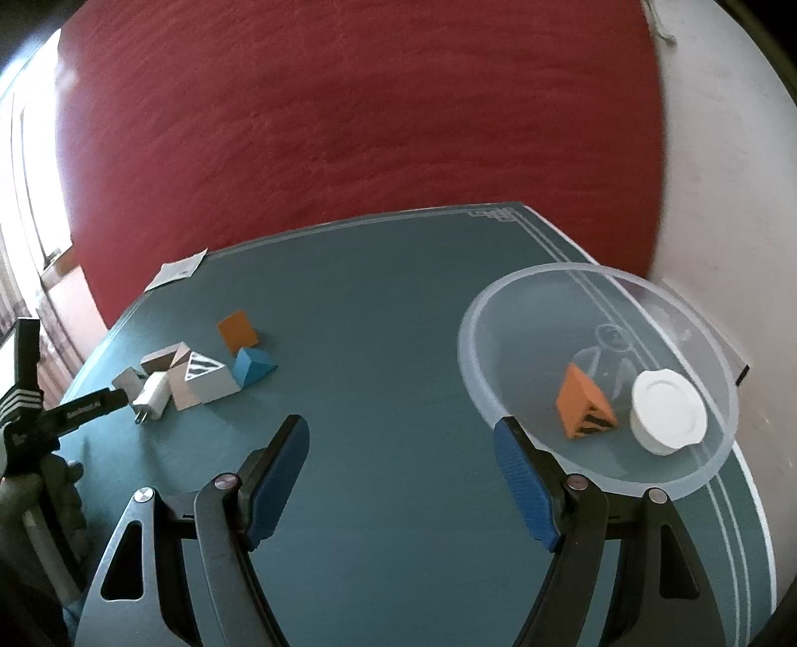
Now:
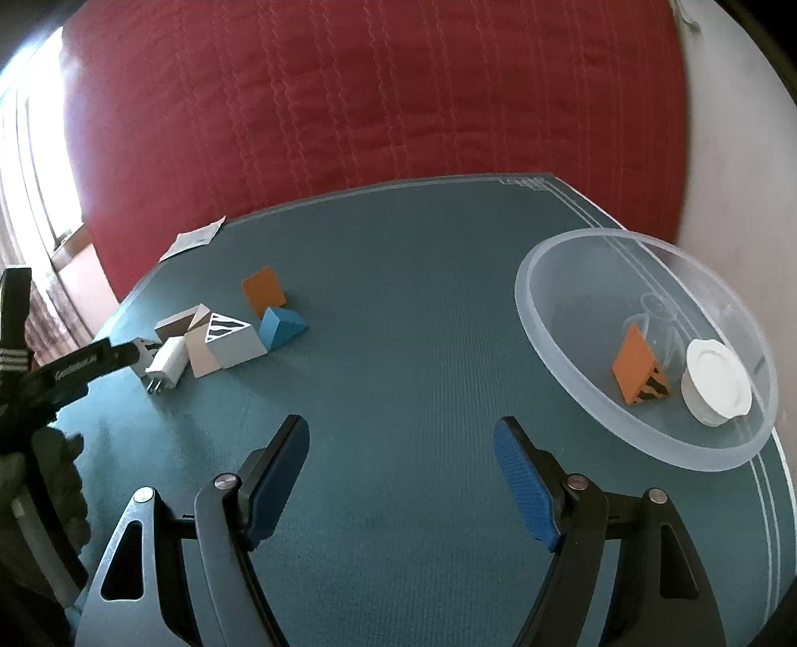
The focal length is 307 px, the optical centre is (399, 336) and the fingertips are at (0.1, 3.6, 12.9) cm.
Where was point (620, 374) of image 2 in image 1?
[562, 409]
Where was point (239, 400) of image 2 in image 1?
[216, 432]
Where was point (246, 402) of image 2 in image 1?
[222, 433]
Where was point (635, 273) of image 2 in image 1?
[594, 305]
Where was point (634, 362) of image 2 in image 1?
[574, 399]
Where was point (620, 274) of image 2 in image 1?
[577, 308]
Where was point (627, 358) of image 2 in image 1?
[568, 395]
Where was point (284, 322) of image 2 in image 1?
[255, 363]
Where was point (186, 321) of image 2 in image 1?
[168, 358]
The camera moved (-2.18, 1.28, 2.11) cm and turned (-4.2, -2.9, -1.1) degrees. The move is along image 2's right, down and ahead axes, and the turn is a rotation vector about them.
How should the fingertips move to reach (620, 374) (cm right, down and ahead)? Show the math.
Match in image 1: (562, 409)
Lens distortion: too large to triangulate
Depth: about 15.1 cm
Right of the camera: about 13.5 cm
Down from the camera: about 2.3 cm
From the fingertips = (right, down, depth) - fingertips = (13.5, 2.3, 15.1) - (0.1, 3.6, 12.9) = (13.4, -1.3, 2.2) cm
Between the fingers? no
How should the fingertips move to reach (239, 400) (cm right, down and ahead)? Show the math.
Match in image 1: (216, 432)
Lens distortion: too large to triangulate
Depth: about 19.1 cm
Right of the camera: about -11.2 cm
Down from the camera: about 4.5 cm
From the fingertips = (right, down, depth) - fingertips = (-11.2, 4.5, 19.1) - (0.1, 3.6, 12.9) = (-11.3, 0.9, 6.2) cm
Between the fingers? no
